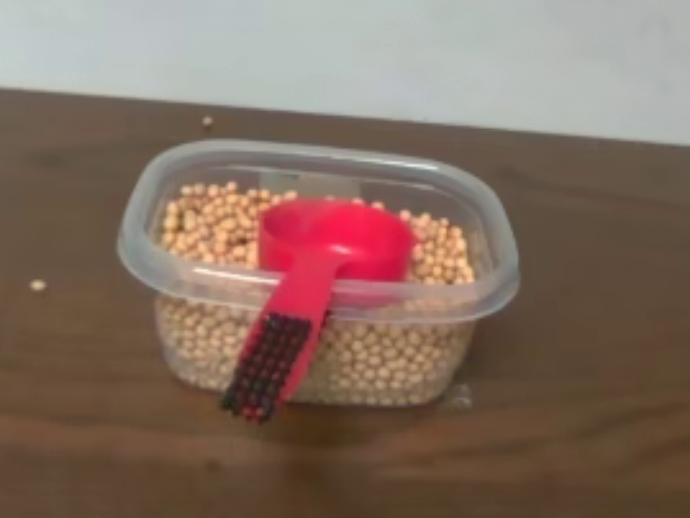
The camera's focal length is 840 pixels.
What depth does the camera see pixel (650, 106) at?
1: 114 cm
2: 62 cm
2
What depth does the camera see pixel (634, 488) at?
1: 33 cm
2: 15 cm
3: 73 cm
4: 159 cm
1
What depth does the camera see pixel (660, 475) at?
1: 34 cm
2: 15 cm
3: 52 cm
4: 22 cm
1
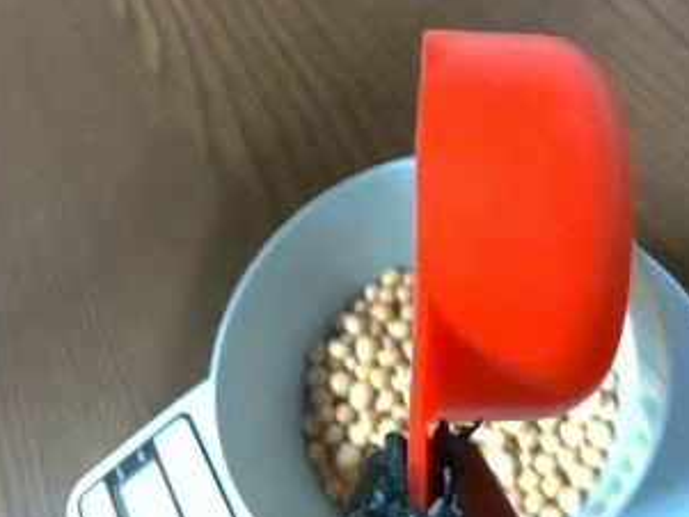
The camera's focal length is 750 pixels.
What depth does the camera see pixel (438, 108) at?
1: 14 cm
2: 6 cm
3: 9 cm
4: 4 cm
3
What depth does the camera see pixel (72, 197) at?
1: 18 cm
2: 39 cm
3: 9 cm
2
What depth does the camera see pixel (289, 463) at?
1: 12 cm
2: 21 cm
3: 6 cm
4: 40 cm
2
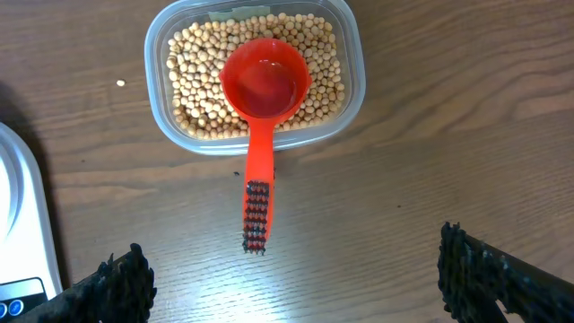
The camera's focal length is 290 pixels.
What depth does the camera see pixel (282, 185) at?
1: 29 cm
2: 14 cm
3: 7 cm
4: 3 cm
1
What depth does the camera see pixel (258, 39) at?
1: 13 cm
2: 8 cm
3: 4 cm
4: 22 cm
4
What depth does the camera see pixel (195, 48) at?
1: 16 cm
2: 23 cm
2
